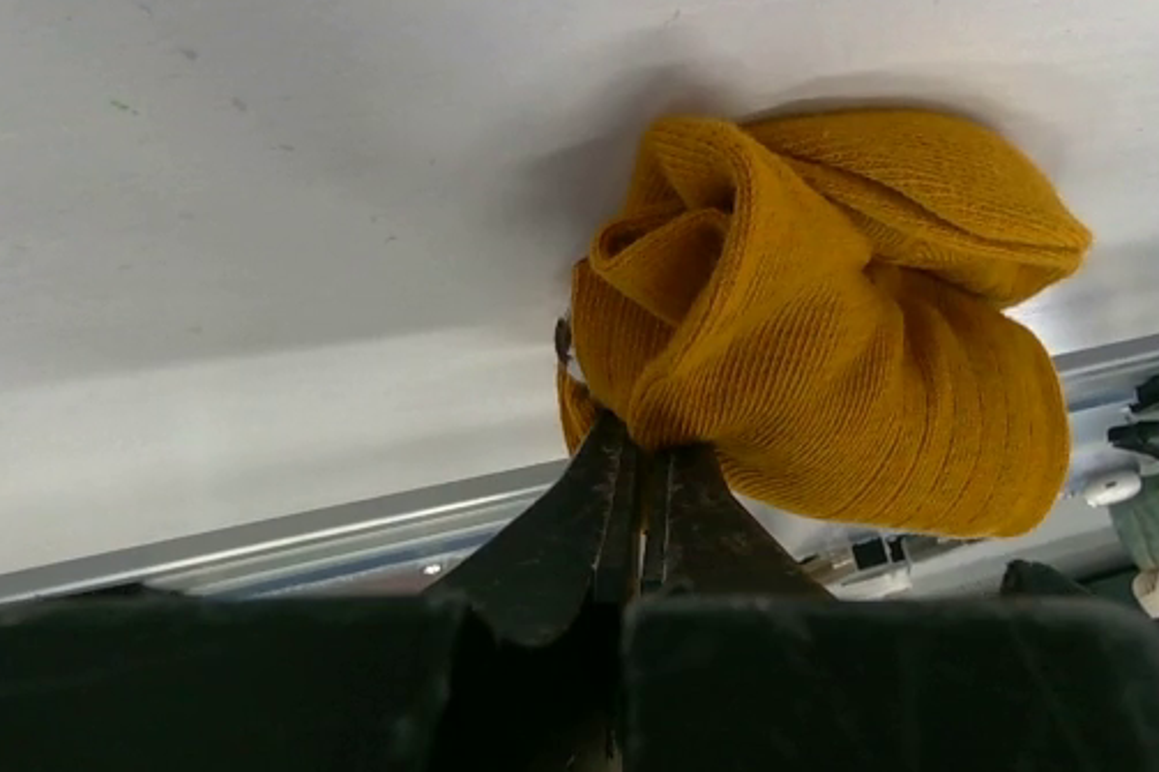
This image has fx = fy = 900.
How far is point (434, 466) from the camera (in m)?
0.241
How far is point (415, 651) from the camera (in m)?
0.034
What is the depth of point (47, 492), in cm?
18.5
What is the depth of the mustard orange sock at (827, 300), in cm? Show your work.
True span: about 6.0 cm
Edge pixels: (803, 515), (849, 108)
Span in pixels = sqrt((849 - 803)^2 + (515 - 108)^2) = 410 px
Distance = focal length * true span / span in pixels = 900 * 6.0 / 410 = 13.2 cm
